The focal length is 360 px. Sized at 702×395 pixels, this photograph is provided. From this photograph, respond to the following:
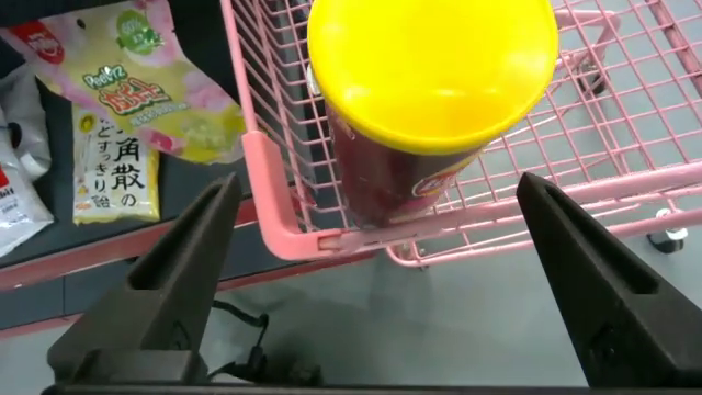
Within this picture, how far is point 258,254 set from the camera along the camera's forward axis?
0.873 metres

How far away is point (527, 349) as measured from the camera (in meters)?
0.810

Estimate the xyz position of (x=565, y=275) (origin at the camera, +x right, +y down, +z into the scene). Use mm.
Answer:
(56, 20, 94)

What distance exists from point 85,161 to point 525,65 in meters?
0.558

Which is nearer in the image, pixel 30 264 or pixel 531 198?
pixel 531 198

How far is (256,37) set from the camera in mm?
280

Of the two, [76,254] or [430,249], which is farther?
[430,249]

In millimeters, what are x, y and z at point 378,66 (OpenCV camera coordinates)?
(8, -36, 98)

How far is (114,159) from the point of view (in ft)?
1.573

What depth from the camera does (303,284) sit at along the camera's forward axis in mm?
947

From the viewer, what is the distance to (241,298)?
0.980 metres

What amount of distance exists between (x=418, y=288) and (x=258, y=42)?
2.383 feet

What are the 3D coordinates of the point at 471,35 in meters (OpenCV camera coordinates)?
(0.033, -0.044, 0.098)

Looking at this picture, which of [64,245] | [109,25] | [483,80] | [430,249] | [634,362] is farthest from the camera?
[430,249]

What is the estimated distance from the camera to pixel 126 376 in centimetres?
6.1

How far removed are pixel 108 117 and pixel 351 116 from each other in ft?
1.273

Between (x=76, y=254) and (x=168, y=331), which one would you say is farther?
(x=76, y=254)

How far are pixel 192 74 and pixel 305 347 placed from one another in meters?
0.779

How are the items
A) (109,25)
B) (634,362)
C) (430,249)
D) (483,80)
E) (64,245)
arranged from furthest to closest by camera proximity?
1. (430,249)
2. (64,245)
3. (109,25)
4. (483,80)
5. (634,362)

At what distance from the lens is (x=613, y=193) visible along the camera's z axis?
161mm

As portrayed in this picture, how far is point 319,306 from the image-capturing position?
930 mm

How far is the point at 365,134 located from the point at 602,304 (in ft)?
0.226

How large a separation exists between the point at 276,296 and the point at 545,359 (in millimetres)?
651
